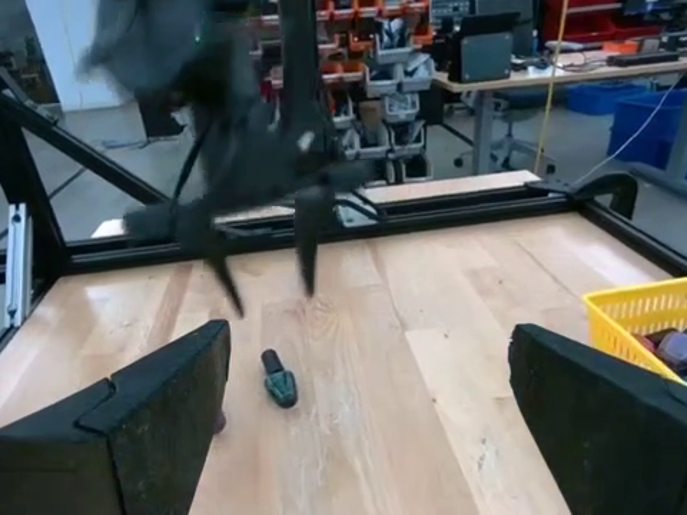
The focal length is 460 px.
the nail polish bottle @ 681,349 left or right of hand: Right.
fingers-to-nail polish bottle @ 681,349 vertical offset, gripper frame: 0.129 m down.
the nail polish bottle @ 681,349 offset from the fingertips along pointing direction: 0.203 m.
